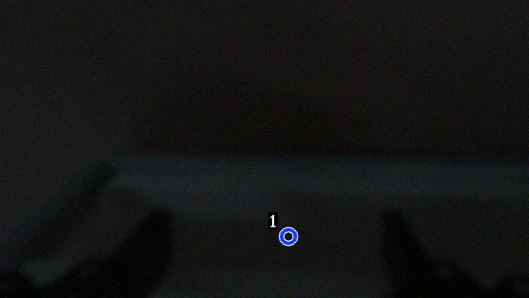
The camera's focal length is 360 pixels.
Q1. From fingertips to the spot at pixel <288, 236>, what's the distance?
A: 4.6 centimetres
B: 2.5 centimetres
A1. A

